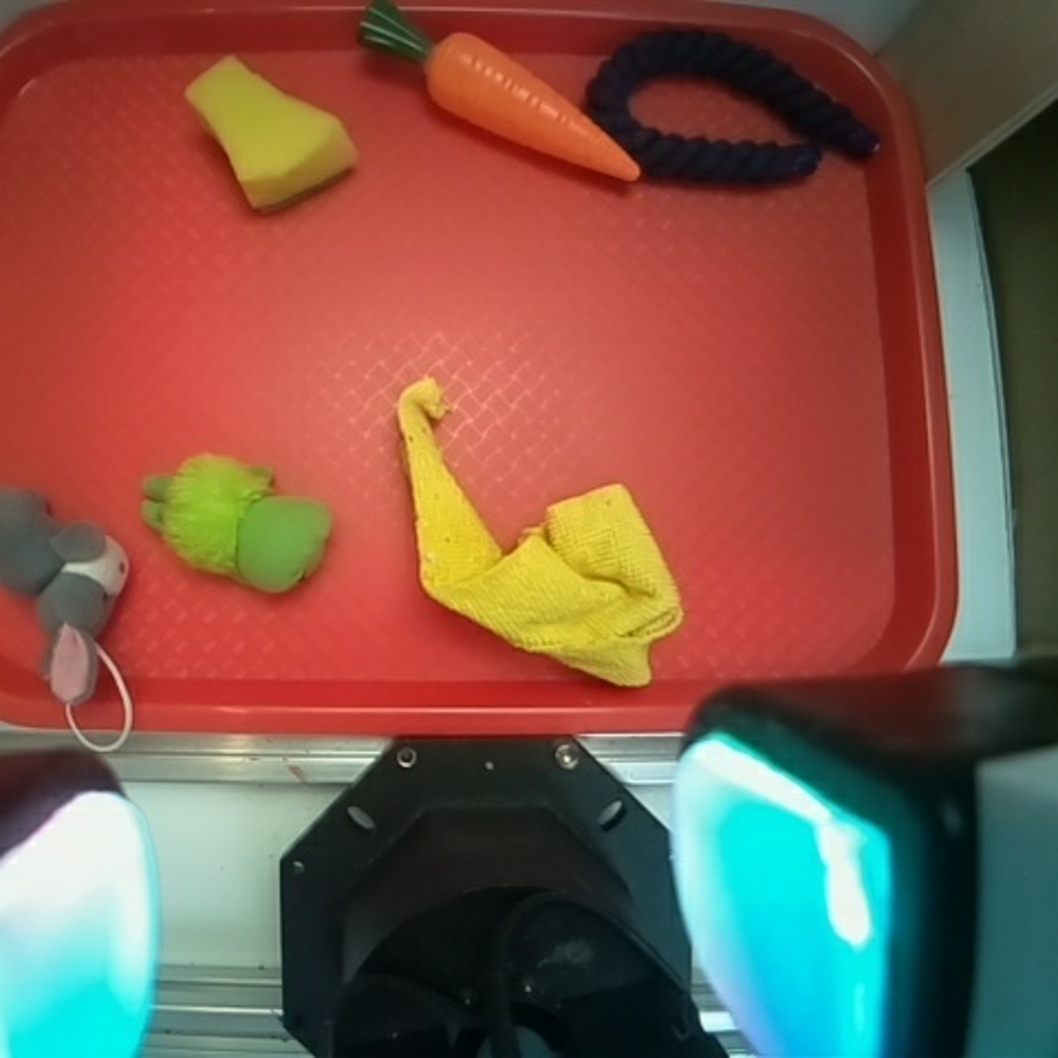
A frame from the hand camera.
Q1. With pixel x growing to the right, is the x of the green sponge near column 267, row 133 minus the x of the grey mouse toy near column 54, row 578 positive or negative?
A1. Positive.

Q2. Pushing the grey mouse toy near column 54, row 578 away from the fuzzy light-green plush toy near column 241, row 523: right or left, camera view?
A2. Left.

Q3. If someone said the orange carrot near column 525, row 106 is to the right of the fuzzy light-green plush toy near column 241, row 523 in this photo, would they be right?
A3. Yes.

Q4. A pointer held at the orange carrot near column 525, row 106 should indicate the green sponge near column 267, row 133. Which way in the image does it aim horizontally, right or left?
A4. Left.

